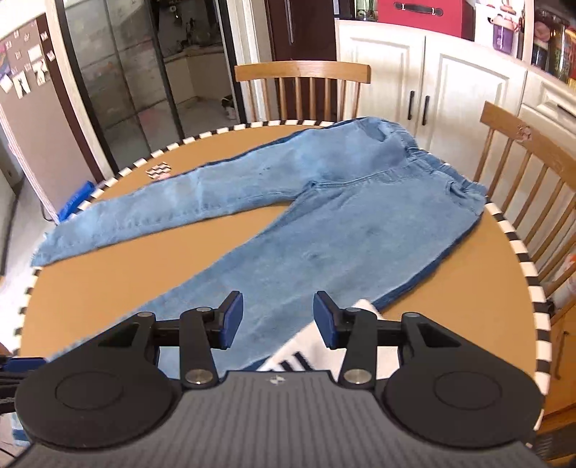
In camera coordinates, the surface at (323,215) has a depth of 0.381 m.
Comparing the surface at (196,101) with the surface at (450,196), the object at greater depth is the surface at (196,101).
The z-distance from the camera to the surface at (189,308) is 0.305 m.
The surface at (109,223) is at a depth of 0.428 m.
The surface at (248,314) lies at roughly 0.292 m from the camera.
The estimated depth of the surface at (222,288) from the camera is 0.322 m.
